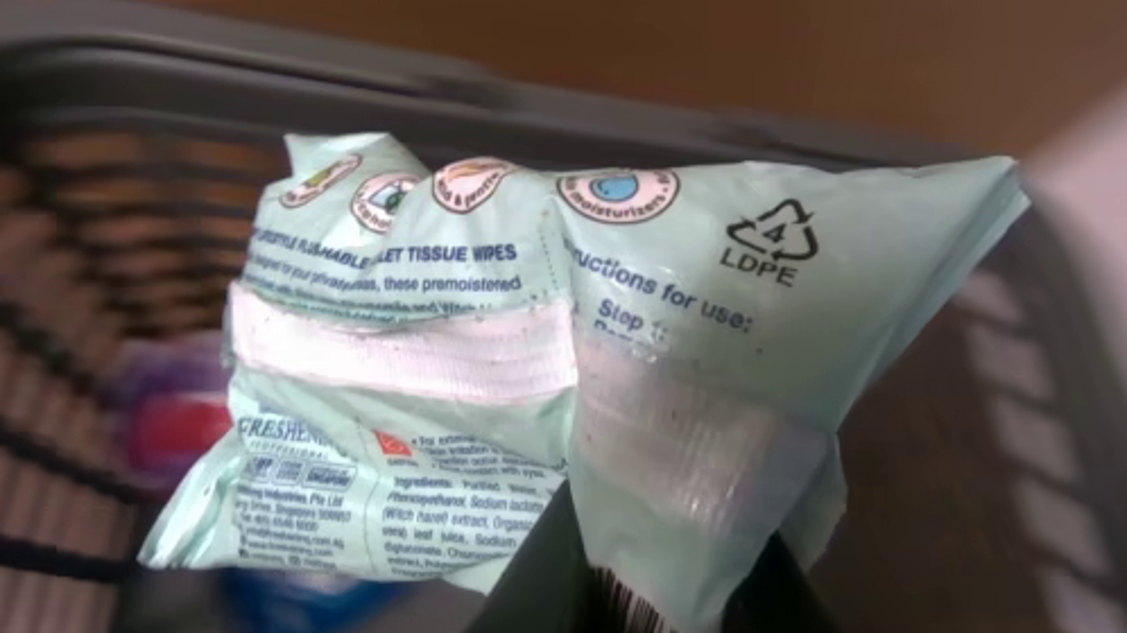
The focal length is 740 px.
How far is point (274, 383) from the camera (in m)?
0.111
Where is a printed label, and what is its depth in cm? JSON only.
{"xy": [618, 195], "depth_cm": 9.2}
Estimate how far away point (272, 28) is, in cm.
24.3
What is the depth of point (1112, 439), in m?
0.292
